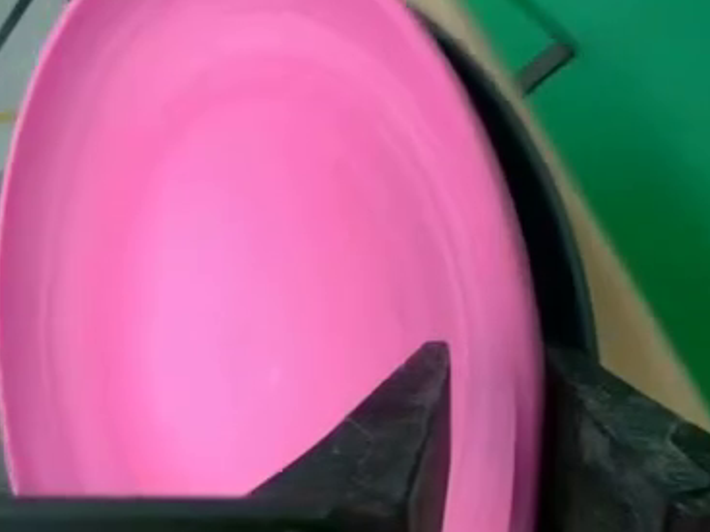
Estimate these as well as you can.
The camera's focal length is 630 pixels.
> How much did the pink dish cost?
I can't tell from the image.
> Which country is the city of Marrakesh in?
Morocco
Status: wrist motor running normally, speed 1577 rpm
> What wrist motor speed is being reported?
The wrist motor speed is reported as 1577 rpm.
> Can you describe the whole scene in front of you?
A large, smooth pink dish takes up most of the view, with a dark, curved-edged object just behind its right side. Dark gripper fingers reach in from the bottom, one in front of the dish and one to its right. In the background there is a tan strip and a green surface on the right, and a patch of grey at the upper left.
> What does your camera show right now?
A pink plate-like dish fills most of the view, with dark gripper fingers at the bottom edge and a green surface to the right.
> How far back from the lens is the point seen at (563, 302)?
10.3 centimetres, roughly.
